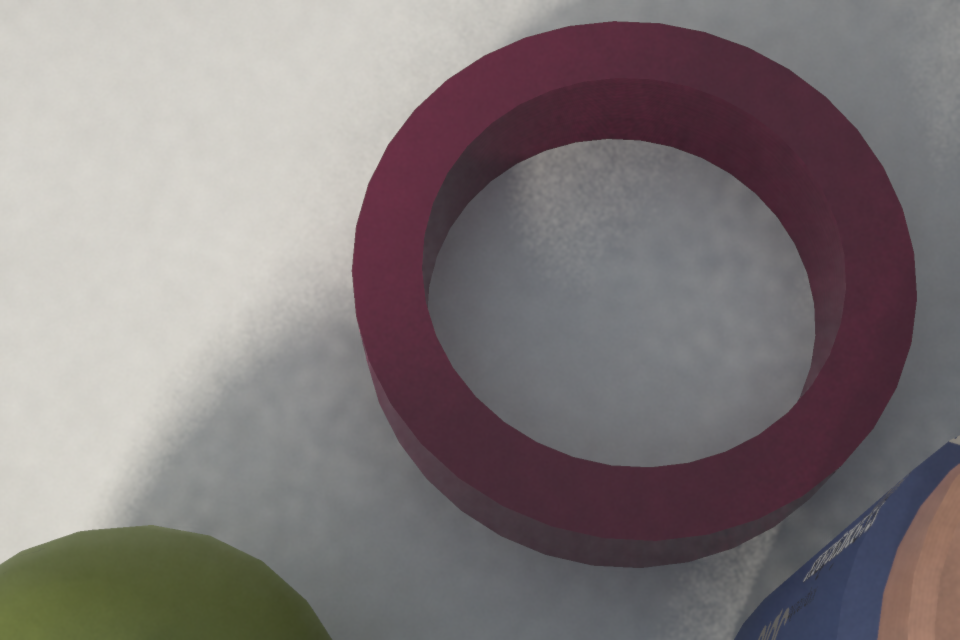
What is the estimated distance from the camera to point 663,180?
277mm

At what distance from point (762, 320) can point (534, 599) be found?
0.071 metres

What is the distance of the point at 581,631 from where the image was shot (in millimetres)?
244

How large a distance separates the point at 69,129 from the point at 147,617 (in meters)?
0.132

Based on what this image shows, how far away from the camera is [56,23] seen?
0.953ft

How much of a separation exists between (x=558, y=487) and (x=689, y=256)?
0.065 meters

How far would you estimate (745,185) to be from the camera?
27.6 cm

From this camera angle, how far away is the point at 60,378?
0.859 feet

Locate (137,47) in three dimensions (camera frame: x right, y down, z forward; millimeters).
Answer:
(-73, -58, 288)

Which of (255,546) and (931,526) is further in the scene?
(255,546)

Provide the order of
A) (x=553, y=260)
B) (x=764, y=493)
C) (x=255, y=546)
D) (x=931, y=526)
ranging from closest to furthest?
(x=931, y=526) < (x=764, y=493) < (x=255, y=546) < (x=553, y=260)

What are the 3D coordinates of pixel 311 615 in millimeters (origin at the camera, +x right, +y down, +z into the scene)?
(-26, 45, 206)

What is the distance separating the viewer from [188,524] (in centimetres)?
25.1

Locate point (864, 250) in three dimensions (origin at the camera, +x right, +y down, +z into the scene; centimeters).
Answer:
(6.9, -1.3, 24.5)

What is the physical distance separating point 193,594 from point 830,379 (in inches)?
4.51

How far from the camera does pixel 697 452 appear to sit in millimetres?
256

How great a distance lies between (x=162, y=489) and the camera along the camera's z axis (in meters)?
0.254

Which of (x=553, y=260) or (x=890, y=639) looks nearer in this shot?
(x=890, y=639)

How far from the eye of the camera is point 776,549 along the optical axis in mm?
250

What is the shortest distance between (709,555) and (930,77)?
114 millimetres

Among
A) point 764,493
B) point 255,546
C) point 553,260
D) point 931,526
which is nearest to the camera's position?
point 931,526

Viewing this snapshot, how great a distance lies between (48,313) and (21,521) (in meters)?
0.041
